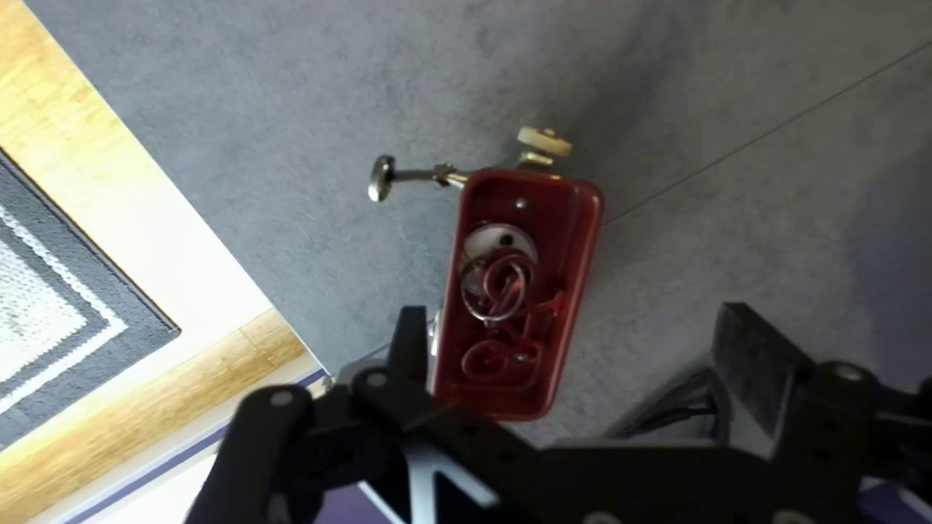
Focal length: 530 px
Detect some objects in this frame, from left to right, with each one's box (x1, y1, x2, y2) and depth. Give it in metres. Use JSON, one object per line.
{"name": "gray rug", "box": [0, 152, 180, 450], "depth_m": 1.049}
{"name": "metal thumb screw", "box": [368, 154, 436, 202], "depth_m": 0.202}
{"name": "red metal tray", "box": [433, 169, 603, 421], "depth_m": 0.184}

